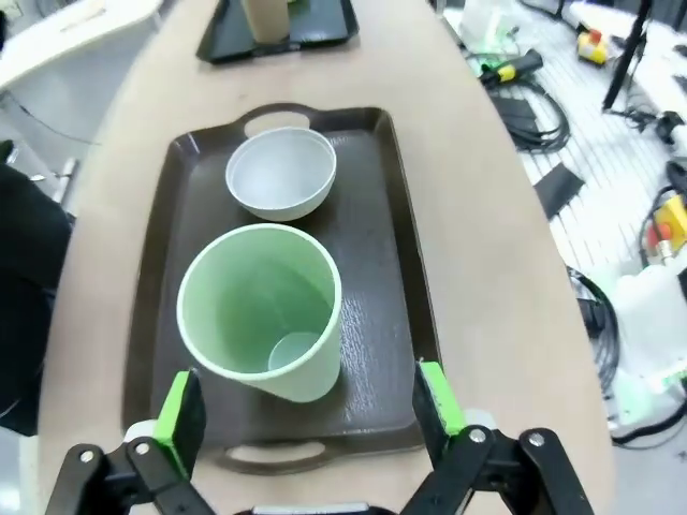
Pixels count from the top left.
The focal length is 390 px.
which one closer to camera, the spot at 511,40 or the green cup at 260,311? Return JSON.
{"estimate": "green cup at 260,311"}
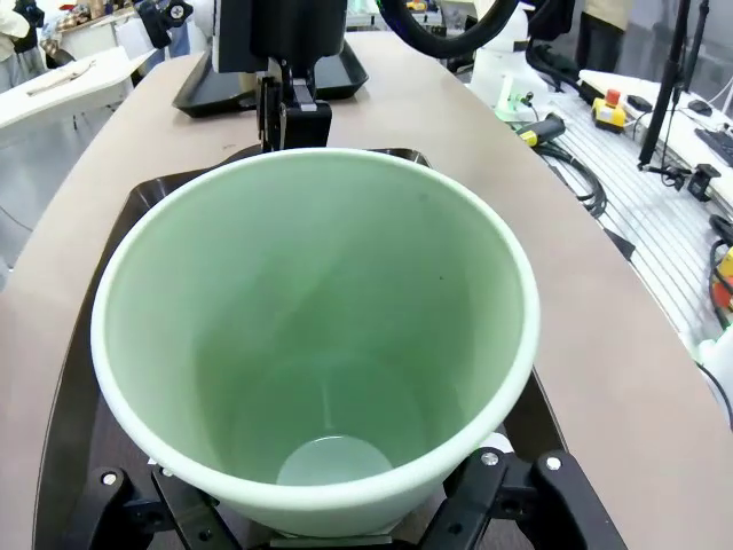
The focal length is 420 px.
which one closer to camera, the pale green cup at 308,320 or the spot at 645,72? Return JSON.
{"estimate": "pale green cup at 308,320"}
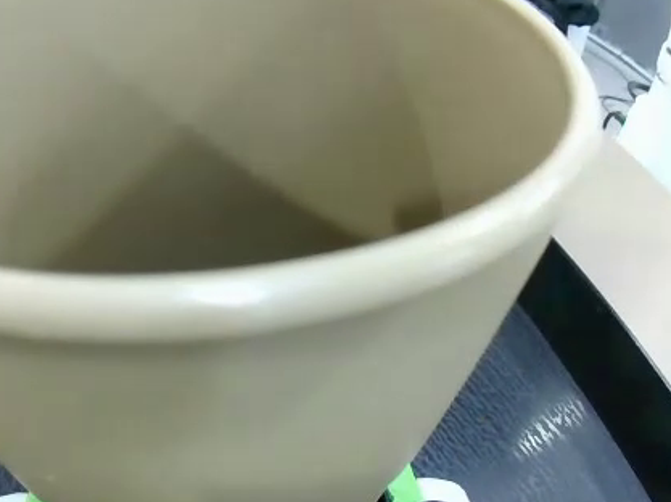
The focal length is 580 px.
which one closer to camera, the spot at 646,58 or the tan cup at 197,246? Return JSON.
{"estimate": "tan cup at 197,246"}
